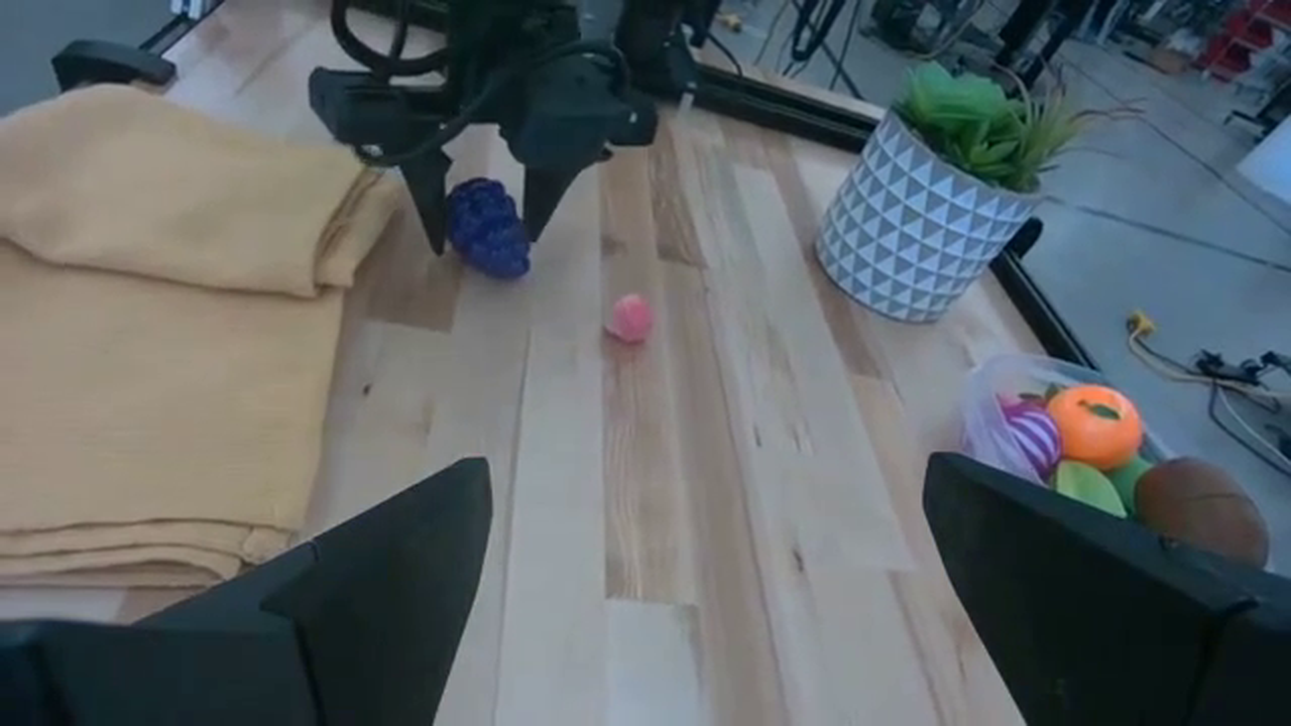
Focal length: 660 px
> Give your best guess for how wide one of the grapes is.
43mm.
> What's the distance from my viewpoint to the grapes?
384mm.
